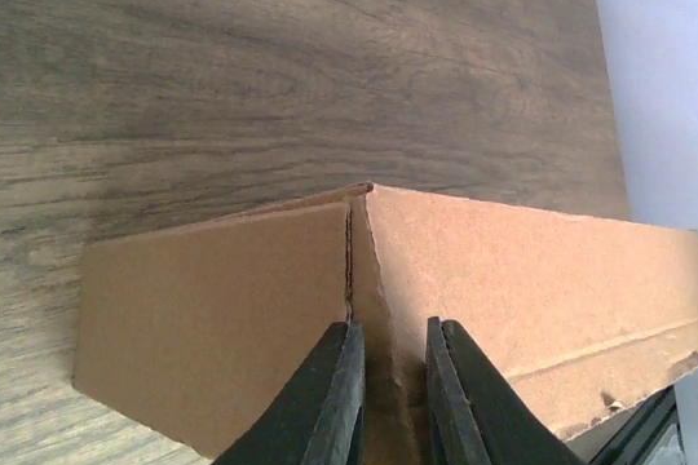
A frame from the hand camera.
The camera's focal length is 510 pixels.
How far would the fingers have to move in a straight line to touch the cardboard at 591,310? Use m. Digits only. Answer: 0.097
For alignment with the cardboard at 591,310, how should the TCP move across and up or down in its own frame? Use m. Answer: right: 0.065 / down: 0.041
